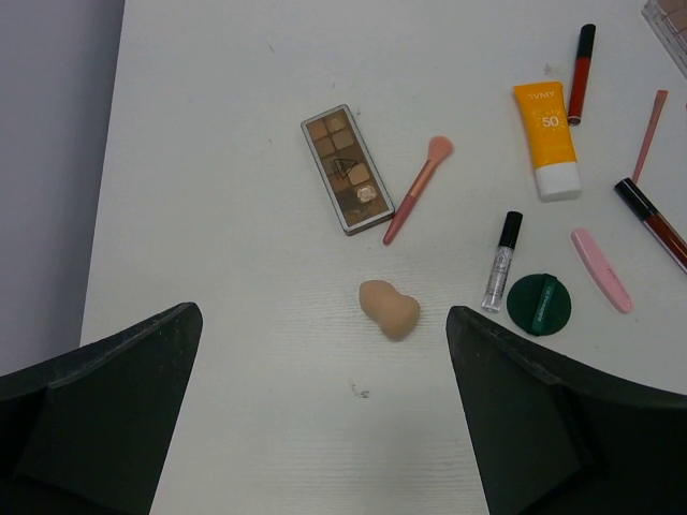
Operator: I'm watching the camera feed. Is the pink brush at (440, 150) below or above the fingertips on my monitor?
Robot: Above.
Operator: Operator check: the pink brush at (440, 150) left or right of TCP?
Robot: Right.
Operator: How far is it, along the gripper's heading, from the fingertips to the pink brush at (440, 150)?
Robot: 9.9 in.
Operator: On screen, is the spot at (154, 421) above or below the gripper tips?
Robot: Below.
